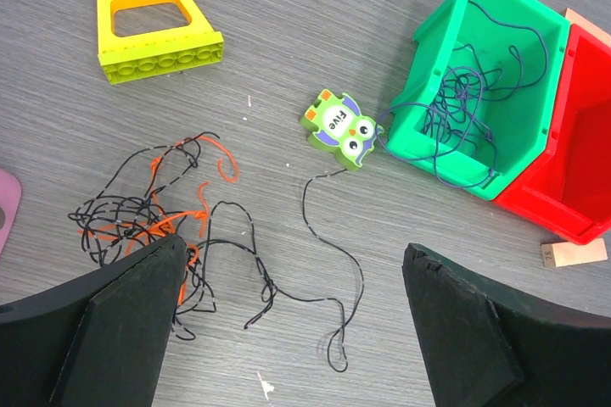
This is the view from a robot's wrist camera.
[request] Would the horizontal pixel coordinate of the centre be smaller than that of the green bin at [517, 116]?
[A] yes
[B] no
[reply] A
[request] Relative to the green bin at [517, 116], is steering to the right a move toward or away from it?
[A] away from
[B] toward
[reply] B
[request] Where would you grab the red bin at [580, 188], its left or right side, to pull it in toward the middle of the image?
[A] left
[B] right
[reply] A
